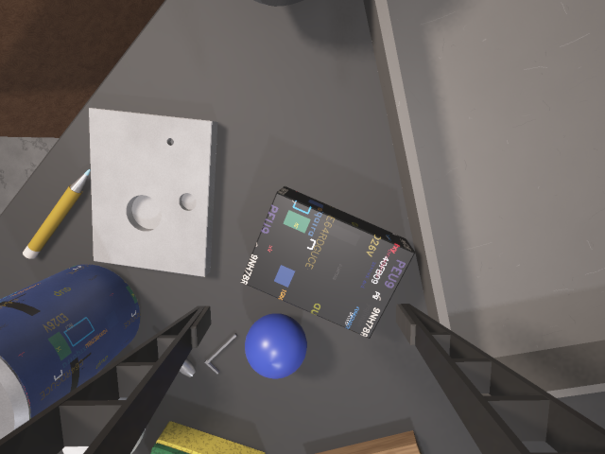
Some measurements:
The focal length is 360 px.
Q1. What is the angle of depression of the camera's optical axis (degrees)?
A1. 76°

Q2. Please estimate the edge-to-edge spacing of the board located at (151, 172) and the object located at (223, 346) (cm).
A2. 5 cm

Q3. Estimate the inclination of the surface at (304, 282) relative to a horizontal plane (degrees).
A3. 0°

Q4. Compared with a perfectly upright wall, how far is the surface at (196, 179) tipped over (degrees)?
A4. 90°

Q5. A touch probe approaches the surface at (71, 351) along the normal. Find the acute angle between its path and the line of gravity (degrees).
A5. 90°

